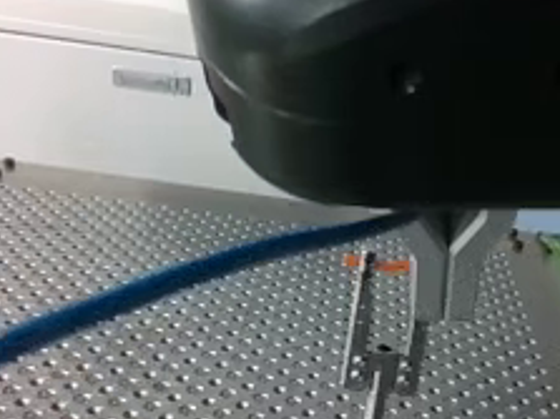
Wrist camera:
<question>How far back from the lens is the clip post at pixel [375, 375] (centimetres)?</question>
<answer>That's 30.9 cm.</answer>
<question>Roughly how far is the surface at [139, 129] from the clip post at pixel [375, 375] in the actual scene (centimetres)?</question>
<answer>Approximately 100.0 cm.</answer>
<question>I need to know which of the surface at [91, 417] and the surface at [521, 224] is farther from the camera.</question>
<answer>The surface at [521, 224] sits farther back.</answer>
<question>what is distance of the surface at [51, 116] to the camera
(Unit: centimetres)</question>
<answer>Close to 126.3 cm.</answer>
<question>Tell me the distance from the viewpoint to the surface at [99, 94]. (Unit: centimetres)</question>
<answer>Roughly 124.4 cm from the viewpoint.</answer>
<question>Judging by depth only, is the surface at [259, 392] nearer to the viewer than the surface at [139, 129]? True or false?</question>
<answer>true</answer>
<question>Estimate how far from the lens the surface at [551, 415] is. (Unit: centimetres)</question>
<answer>46.9 cm from the camera.</answer>
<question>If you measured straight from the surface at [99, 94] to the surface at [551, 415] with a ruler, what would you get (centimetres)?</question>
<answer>Approximately 94.7 cm.</answer>
